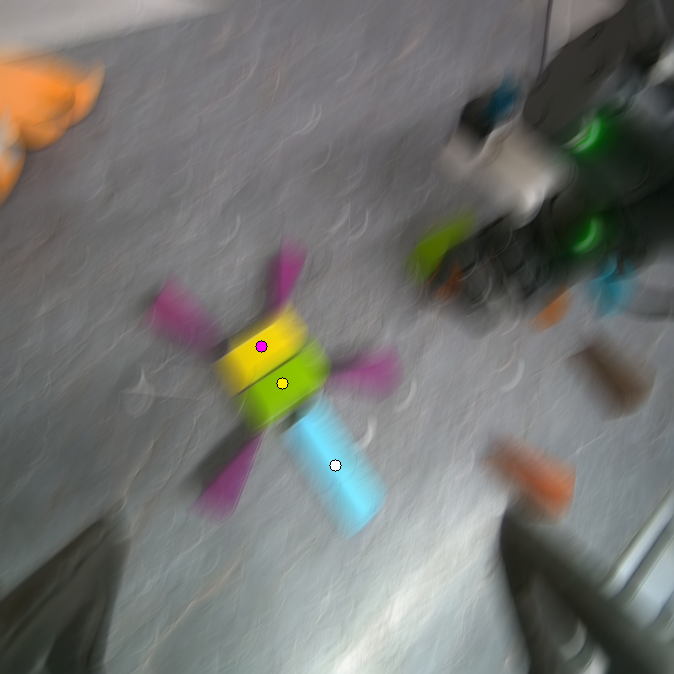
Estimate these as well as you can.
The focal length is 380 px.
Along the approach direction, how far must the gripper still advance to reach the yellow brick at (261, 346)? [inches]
7.6 inches
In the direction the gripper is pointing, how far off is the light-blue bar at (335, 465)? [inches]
5.8 inches
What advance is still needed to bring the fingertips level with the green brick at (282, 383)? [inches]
6.9 inches
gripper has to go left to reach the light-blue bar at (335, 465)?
nope
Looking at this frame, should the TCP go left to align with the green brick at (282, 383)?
yep
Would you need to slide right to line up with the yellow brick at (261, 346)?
nope
